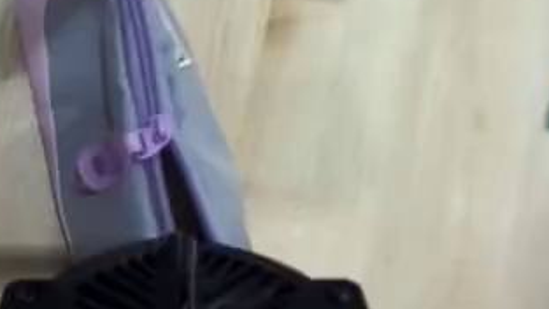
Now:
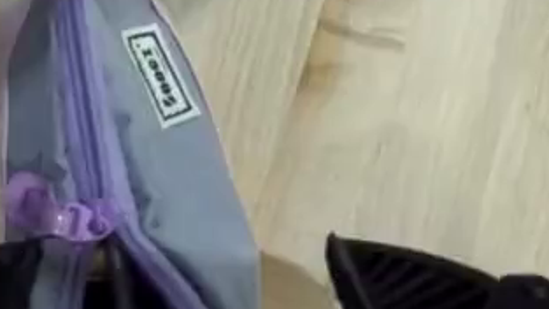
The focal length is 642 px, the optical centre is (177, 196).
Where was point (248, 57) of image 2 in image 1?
[221, 15]
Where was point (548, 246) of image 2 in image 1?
[472, 157]
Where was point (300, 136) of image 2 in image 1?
[269, 79]
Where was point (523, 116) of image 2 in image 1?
[447, 52]
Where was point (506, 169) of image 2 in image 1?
[436, 96]
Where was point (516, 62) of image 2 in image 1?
[439, 7]
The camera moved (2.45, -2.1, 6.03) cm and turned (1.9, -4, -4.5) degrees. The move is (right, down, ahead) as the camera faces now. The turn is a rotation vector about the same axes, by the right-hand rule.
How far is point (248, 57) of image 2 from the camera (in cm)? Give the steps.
Match in image 1: (221, 15)
Lens distortion: small
With the camera's turn undone = (221, 15) rotated by (-1.9, 4, 4.5) degrees = (279, 42)
Parallax in x = 279 - 248 = 31 px
Pixels from centre = 279 - 177 = 102 px
Depth = (focal length * move right - pixels from centre * move ahead) / parallax = (642 * 2.45 - 102 * 6.03) / 31 = (1572.9 - 615.06) / 31 = 957.84 / 31 = 30.9 cm
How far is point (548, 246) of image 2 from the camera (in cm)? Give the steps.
Match in image 1: (472, 157)
Lens distortion: small
With the camera's turn undone = (472, 157) rotated by (-1.9, 4, 4.5) degrees = (529, 203)
Parallax in y = 203 - 246 = -43 px
Pixels from centre = 203 - 196 = 7 px
Depth = (focal length * move down - pixels from centre * move ahead) / parallax = (642 * (-2.1) - 7 * 6.03) / (-43) = (-1348.2 - 42.21) / (-43) = -1390.41 / (-43) = 32.3 cm
